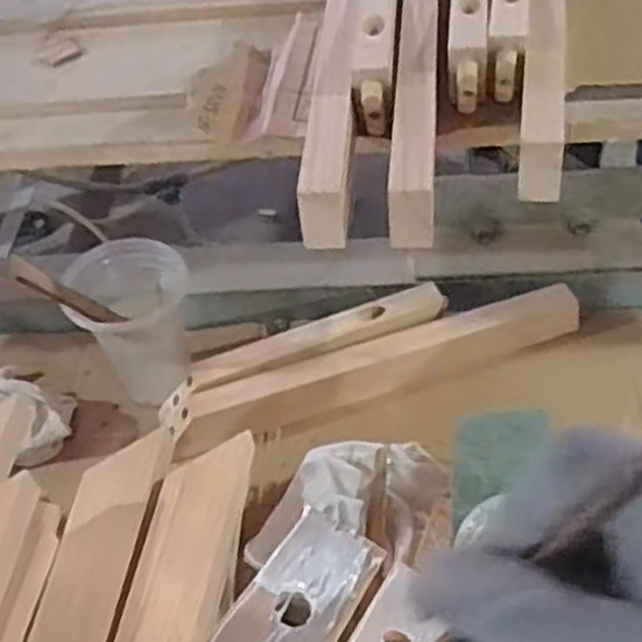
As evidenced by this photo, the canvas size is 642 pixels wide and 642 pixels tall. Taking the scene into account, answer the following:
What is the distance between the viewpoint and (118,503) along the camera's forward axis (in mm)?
603

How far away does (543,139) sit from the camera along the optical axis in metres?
0.590

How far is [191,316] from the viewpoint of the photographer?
898mm

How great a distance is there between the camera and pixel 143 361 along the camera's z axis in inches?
31.63

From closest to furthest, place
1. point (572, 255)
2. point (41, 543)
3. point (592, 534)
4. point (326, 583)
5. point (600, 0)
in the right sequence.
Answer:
point (592, 534) → point (326, 583) → point (41, 543) → point (600, 0) → point (572, 255)

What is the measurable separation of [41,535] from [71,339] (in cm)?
38.6

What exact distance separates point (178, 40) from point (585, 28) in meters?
0.411

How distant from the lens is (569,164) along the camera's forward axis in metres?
0.876

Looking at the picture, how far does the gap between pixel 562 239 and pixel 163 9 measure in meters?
0.497

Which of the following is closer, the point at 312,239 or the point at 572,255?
the point at 312,239

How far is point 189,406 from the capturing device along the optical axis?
0.799 meters

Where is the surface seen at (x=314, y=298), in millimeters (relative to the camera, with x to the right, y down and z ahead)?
(-8, -23, 909)

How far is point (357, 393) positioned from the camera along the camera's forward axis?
31.81 inches

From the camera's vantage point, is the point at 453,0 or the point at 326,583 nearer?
the point at 326,583

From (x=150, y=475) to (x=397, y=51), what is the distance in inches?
15.15

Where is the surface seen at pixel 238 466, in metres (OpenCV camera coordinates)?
(-0.065, 0.114, 0.636)

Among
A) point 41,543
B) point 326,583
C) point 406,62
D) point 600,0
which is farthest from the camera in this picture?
point 600,0

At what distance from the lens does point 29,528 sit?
564mm

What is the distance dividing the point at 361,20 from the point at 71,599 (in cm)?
50.4

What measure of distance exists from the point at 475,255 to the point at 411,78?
0.291 meters

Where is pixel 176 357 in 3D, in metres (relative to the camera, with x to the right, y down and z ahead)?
(-0.147, 0.038, 0.841)

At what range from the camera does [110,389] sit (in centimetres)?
90.2
